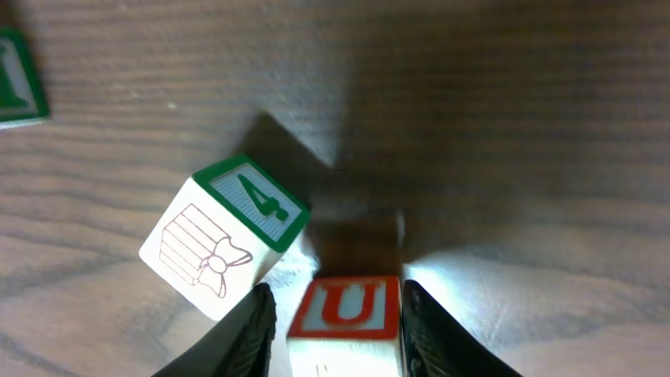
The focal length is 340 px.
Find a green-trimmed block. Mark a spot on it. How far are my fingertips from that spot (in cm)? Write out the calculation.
Where the fingertips would meet: pixel (331, 311), depth ≈ 9.5 cm
Green-trimmed block: pixel (24, 109), depth ≈ 11.1 cm
Forward = object depth − fingertip depth = 11.1 − 9.5 = 1.6 cm
Right of the fingertips ≈ -10.1 cm
Down from the fingertips ≈ -6.0 cm
Distance = √(forward² + right² + down²) = √(1.6² + (-10.1)² + (-6.0)²) = 11.9 cm
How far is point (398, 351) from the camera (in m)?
0.08
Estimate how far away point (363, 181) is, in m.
0.10
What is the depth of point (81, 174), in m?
0.12
